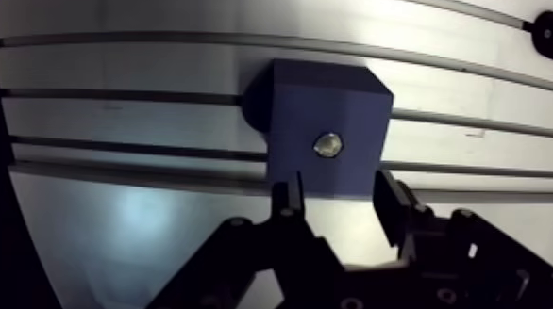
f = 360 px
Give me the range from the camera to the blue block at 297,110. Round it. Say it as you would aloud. Twenty-two centimetres
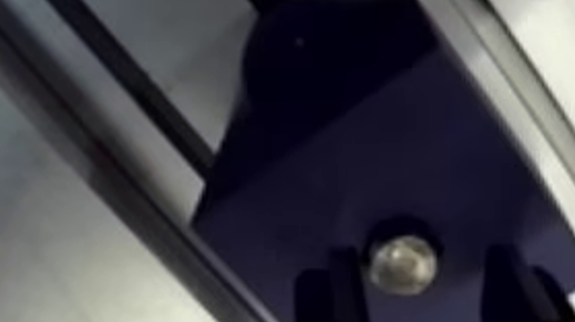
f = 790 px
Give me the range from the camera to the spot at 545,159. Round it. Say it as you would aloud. Twenty-five centimetres
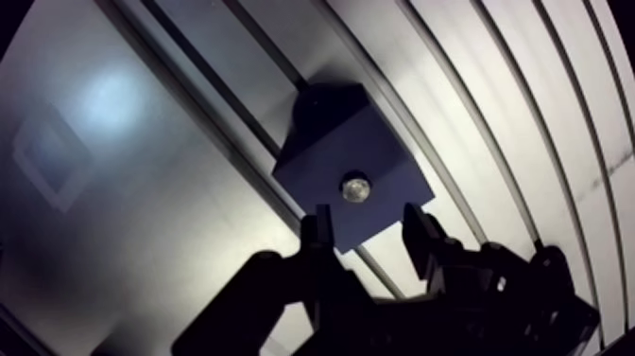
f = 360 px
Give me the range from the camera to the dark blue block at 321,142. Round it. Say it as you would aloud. Twenty-one centimetres
